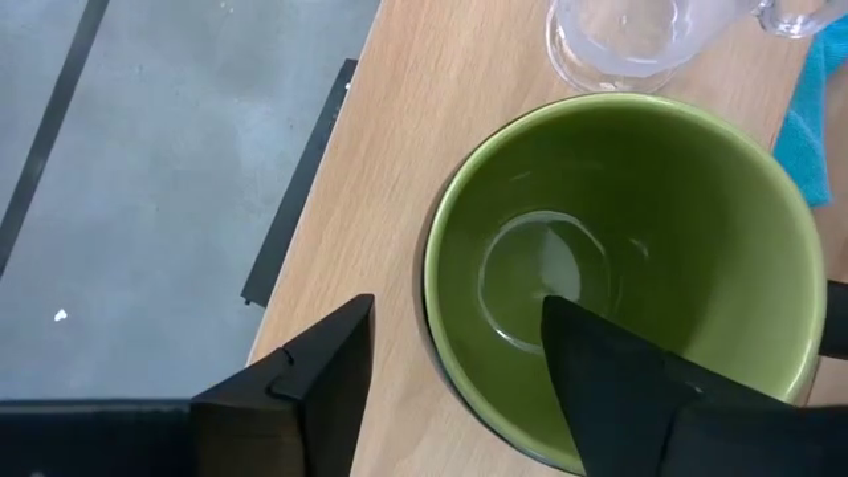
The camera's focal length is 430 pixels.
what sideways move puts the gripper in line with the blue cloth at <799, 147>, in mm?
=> 248 millimetres right.
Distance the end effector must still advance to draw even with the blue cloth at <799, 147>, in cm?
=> Still 20.3 centimetres.
